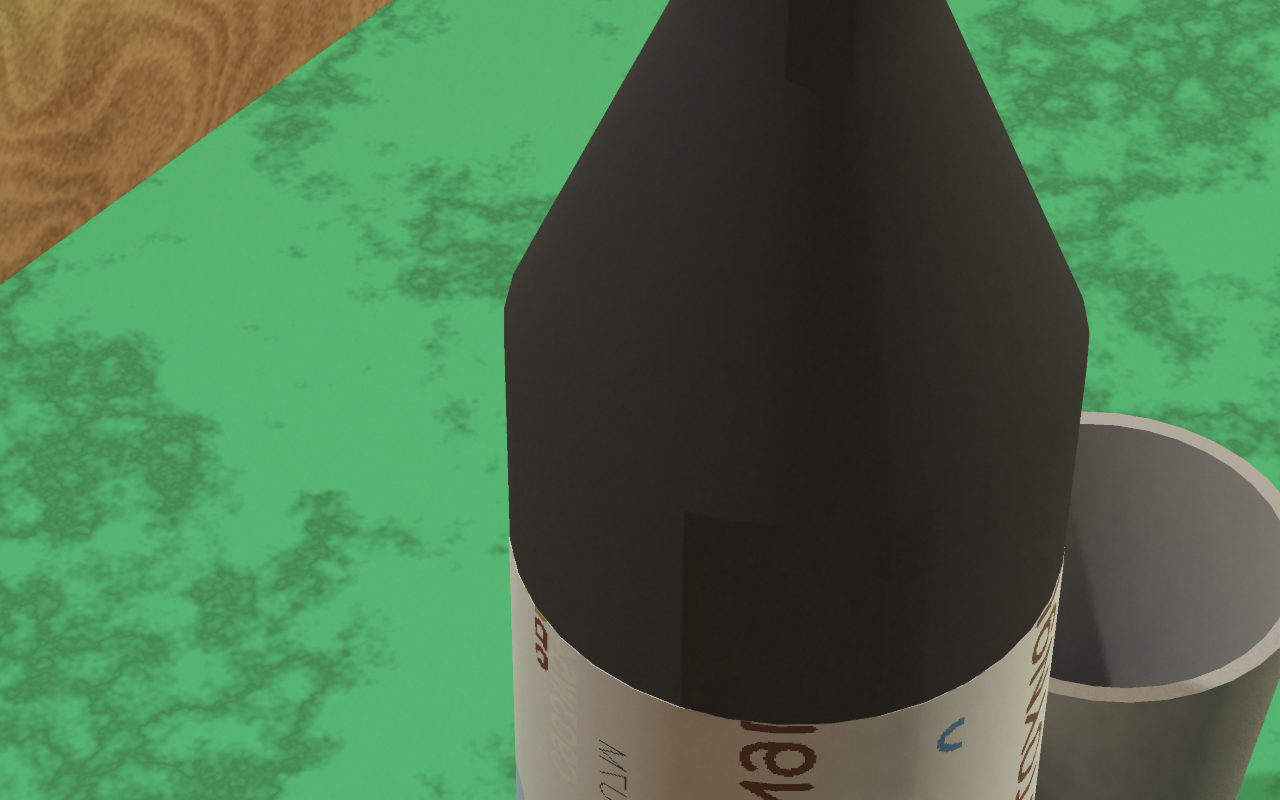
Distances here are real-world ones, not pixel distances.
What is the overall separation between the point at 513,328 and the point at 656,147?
1.57 inches

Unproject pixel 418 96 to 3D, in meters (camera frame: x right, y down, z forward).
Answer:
(-0.050, -0.069, 0.790)

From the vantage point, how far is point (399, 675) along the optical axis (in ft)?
2.161

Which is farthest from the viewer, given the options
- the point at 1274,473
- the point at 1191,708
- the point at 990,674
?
the point at 1274,473

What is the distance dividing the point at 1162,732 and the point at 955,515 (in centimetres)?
12.4

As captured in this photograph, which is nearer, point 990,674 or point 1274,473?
point 990,674

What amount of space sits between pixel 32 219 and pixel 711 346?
408 mm

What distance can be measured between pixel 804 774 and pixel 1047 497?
0.049 m

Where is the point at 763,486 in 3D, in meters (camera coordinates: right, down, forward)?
(0.015, 0.010, 0.423)

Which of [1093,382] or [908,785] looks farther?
[1093,382]

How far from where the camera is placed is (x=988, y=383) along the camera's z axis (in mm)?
427

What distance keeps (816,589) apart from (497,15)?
402 mm

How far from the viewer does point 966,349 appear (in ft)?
1.389

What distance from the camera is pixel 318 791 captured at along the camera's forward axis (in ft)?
2.091

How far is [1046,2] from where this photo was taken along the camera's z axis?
0.818m

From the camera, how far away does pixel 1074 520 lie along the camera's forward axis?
1.942 feet

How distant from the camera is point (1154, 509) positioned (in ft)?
1.926

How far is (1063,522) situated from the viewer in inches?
18.10

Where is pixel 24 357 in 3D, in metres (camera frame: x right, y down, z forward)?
(-0.128, -0.009, 0.725)

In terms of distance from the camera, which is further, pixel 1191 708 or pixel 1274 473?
pixel 1274 473

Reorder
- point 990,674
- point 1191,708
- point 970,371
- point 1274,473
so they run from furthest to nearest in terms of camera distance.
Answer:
point 1274,473 → point 1191,708 → point 990,674 → point 970,371

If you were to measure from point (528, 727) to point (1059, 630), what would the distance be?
0.492 ft

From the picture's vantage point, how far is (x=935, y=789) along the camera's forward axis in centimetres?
46.5
